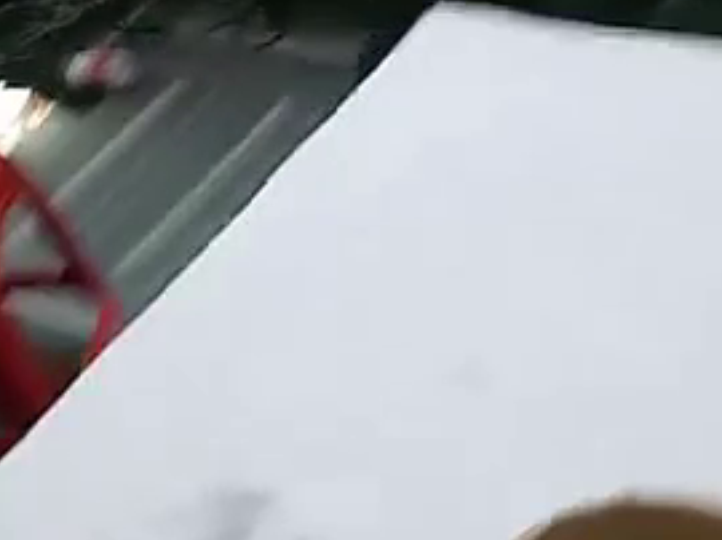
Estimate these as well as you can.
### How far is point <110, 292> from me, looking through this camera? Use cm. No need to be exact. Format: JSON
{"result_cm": 179}

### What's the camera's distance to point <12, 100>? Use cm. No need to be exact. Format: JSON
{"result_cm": 231}

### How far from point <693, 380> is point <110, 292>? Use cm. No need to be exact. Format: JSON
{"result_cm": 140}

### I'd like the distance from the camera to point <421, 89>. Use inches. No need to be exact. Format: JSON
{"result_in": 26}

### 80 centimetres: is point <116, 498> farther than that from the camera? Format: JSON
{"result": false}

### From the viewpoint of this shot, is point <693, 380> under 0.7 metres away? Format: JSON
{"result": true}

